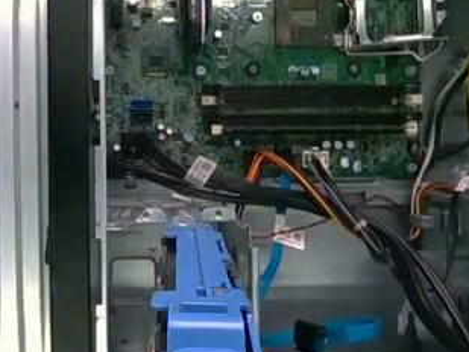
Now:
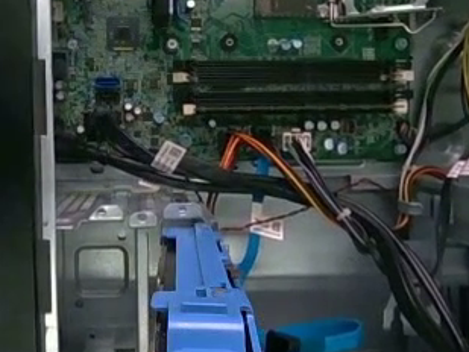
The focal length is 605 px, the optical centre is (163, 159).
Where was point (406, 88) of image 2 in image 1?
[415, 111]
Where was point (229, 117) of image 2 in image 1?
[254, 137]
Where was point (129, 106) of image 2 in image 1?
[162, 127]
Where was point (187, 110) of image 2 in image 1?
[215, 130]
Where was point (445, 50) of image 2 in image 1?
[451, 76]
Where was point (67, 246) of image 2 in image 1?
[102, 256]
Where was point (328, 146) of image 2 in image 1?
[344, 164]
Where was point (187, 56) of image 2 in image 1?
[214, 82]
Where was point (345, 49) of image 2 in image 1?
[359, 75]
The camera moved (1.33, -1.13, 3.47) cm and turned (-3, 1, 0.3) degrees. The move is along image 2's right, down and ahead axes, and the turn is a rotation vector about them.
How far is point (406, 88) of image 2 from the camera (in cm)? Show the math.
In image 1: (415, 111)
Lens distortion: small
Corrected for the turn = (415, 111) rotated by (3, -1, -0.3) degrees = (404, 78)
Disparity in y = 78 - 88 = -10 px
Pixels from centre = 78 - 159 = -81 px
Depth = (focal length · move down - pixels from centre · move ahead) / disparity = (605 · (-1.13) - (-81) · 3.47) / (-10) = (-683.65 - (-281.07)) / (-10) = -402.58 / (-10) = 40.3 cm
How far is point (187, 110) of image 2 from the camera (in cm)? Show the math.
In image 1: (215, 130)
Lens distortion: small
Corrected for the turn = (215, 130) rotated by (3, -1, -0.3) degrees = (204, 98)
Disparity in x = 204 - 187 = 17 px
Pixels from centre = 204 - 163 = 41 px
Depth = (focal length · move right - pixels from centre · move ahead) / disparity = (605 · 1.33 - 41 · 3.47) / 17 = (804.65 - 142.27) / 17 = 662.38 / 17 = 39.0 cm
